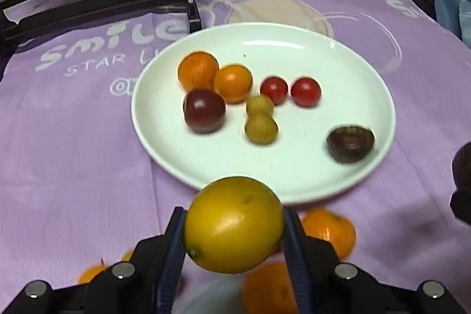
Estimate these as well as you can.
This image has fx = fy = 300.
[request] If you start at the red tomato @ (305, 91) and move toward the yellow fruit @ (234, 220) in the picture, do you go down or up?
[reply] Down.
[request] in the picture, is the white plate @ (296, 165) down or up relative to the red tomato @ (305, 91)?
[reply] Down.
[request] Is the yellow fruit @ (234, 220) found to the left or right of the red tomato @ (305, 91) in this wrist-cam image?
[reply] Left.
